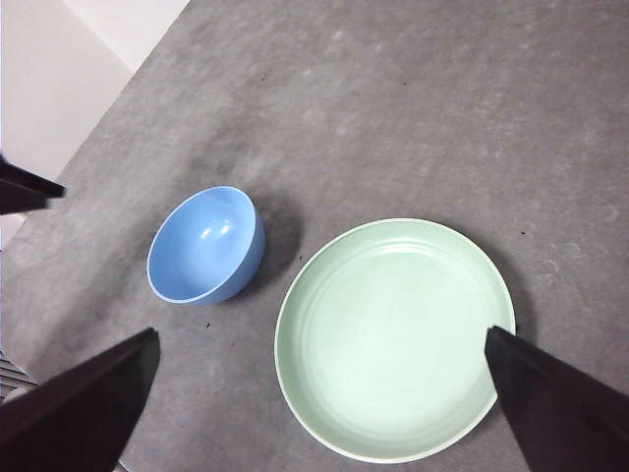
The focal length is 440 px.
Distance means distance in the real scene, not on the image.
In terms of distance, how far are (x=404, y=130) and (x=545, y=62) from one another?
0.152m

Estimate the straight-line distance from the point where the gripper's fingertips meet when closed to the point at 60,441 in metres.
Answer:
0.065

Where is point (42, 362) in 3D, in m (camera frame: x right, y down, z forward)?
(-0.346, 0.158, 0.550)

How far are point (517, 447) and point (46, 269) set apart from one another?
0.641 metres

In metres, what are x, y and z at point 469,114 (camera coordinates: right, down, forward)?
(0.151, -0.123, 0.456)

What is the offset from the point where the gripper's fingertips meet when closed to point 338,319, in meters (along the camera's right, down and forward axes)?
(0.014, 0.046, 0.274)

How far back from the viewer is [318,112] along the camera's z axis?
560 mm

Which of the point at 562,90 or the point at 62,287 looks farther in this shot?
the point at 62,287

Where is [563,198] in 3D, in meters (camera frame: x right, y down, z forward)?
(0.201, -0.030, 0.372)

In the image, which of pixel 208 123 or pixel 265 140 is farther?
pixel 208 123

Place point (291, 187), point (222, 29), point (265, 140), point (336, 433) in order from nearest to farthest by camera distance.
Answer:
point (336, 433) → point (291, 187) → point (265, 140) → point (222, 29)

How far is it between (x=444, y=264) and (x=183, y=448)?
290mm

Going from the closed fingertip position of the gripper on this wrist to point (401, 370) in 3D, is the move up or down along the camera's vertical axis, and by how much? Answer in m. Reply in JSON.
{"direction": "down", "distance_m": 0.079}

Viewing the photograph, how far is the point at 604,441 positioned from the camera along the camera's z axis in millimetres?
77

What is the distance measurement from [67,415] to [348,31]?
62.4 centimetres

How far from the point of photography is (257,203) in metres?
0.529

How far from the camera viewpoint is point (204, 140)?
0.638 m

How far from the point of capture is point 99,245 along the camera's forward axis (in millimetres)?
620

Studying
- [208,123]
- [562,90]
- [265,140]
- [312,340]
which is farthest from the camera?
[208,123]

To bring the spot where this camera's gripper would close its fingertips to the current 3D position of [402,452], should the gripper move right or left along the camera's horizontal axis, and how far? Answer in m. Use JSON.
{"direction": "right", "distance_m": 0.056}

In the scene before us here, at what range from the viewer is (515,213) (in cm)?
38.4

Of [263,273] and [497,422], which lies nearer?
[497,422]

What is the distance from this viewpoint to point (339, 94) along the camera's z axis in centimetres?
56.0

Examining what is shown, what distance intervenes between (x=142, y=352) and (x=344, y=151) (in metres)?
0.419

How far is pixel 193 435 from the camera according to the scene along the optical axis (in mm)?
411

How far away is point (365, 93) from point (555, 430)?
1.626 ft

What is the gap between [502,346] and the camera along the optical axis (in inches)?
4.34
